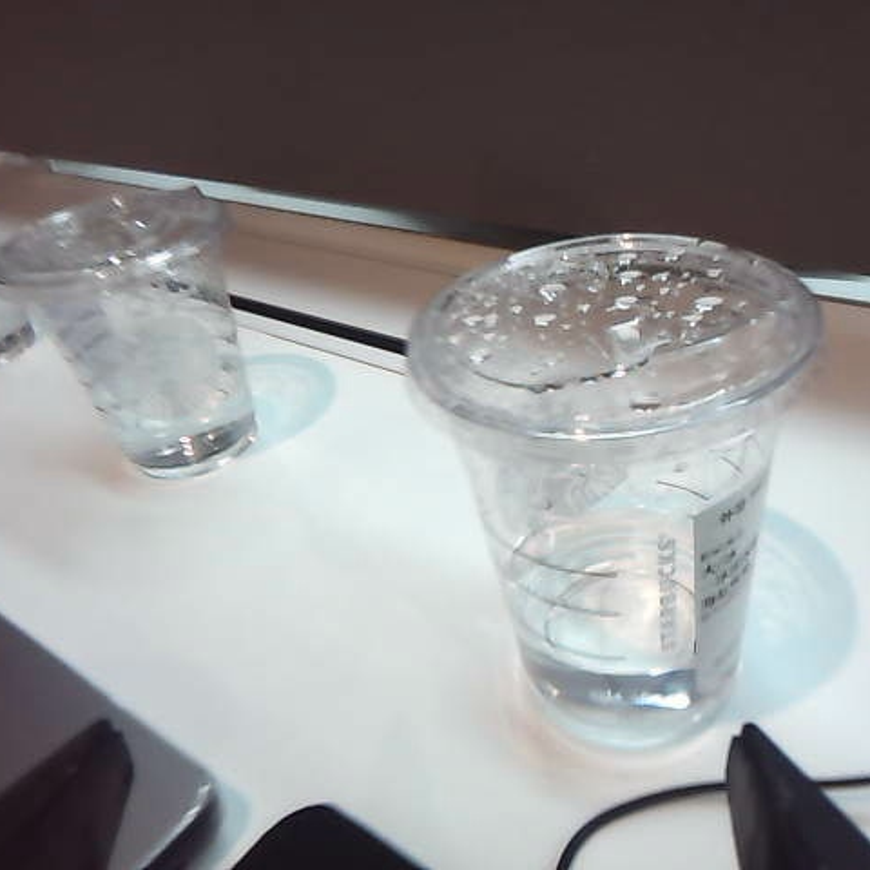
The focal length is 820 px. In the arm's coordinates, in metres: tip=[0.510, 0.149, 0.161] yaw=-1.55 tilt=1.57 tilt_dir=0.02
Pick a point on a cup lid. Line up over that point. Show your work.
Cup lid: pixel (633, 334)
Where the gripper would land: below the picture
Error right in the picture ≈ 0.034 m
Error up in the picture ≈ 0.109 m
Picture right, in the arm's axes = (cos(yaw), sin(yaw)) = (cos(-1.55), sin(-1.55)) = (0.021, -1.000)
Picture up, in the arm's axes = (-sin(yaw), cos(yaw)) = (1.000, 0.021)
Move = error right × picture right + error up × picture up = 0.034 × (0.021, -1.000) + 0.109 × (1.000, 0.021) = (0.110, -0.032) m
Goal = tip + move = (0.510, 0.149) + (0.110, -0.032) = (0.620, 0.117) m
Distance to move = √(0.110² + (-0.032)²) = 0.115 m
Lined up to begin with (within 0.02 m)? 0.115 ≥ 0.02, so no
